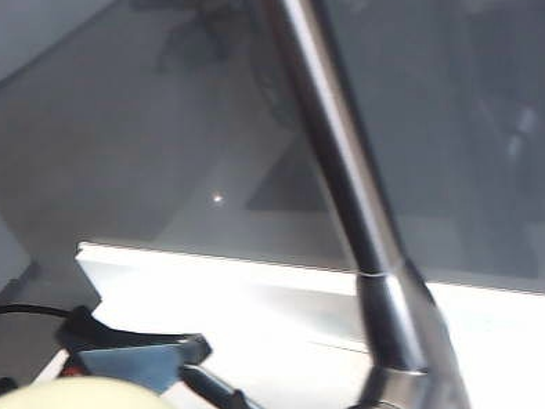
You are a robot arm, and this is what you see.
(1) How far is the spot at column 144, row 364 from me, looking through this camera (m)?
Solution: 0.292
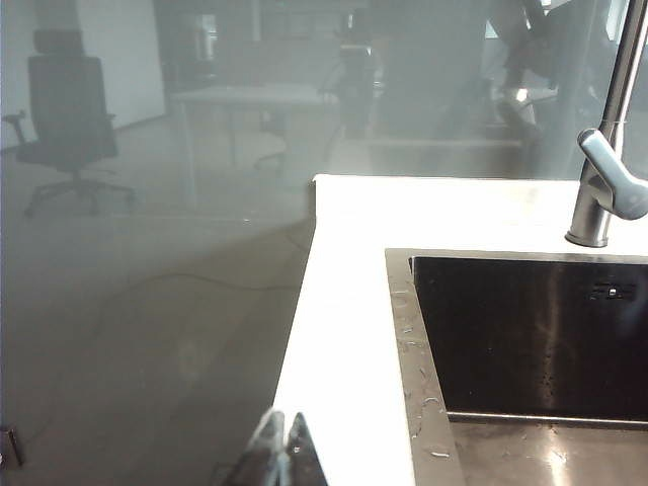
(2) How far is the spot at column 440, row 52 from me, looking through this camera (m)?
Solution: 0.576
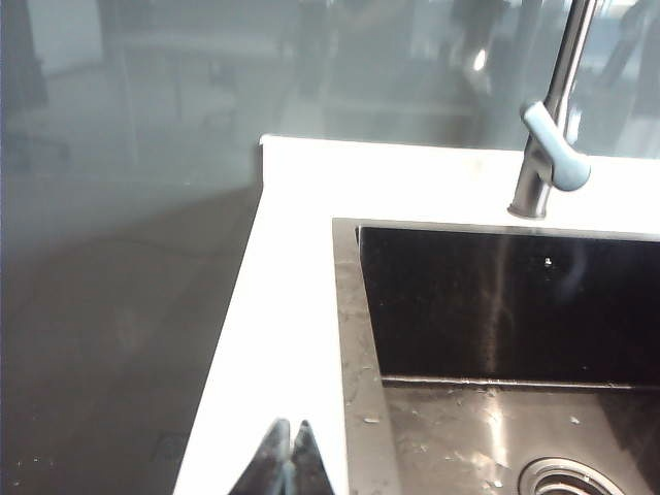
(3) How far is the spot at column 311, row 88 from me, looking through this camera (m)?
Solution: 0.597
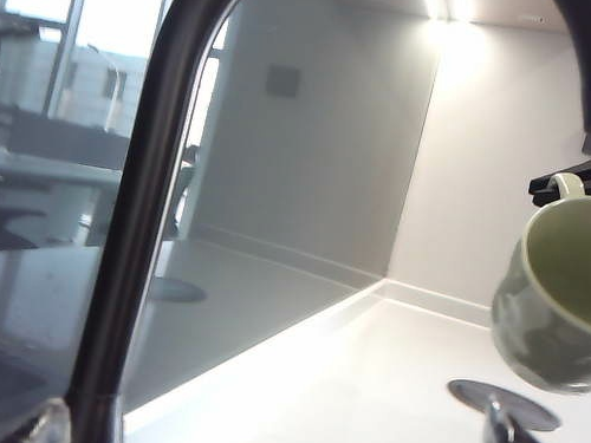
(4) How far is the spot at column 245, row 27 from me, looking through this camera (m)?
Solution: 0.495
